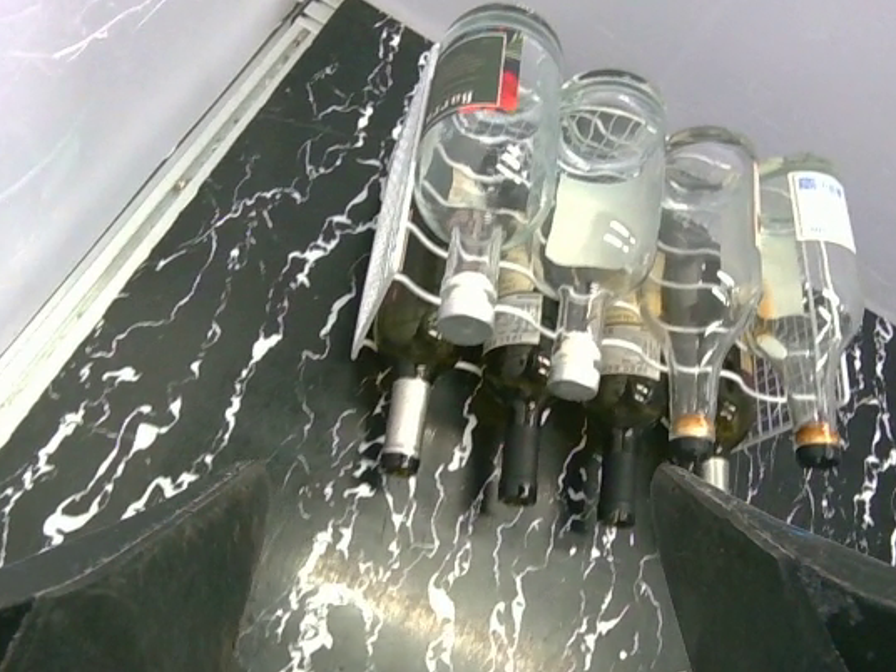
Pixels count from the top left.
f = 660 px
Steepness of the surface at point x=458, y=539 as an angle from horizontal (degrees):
0°
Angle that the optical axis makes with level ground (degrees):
58°
